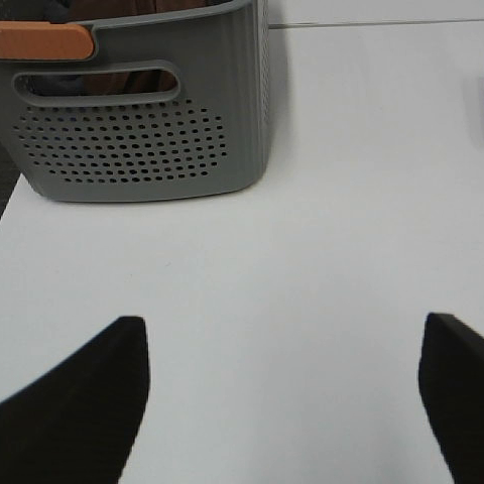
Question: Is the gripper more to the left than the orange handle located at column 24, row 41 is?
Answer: nope

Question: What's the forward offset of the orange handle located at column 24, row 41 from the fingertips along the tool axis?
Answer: 24.4 cm

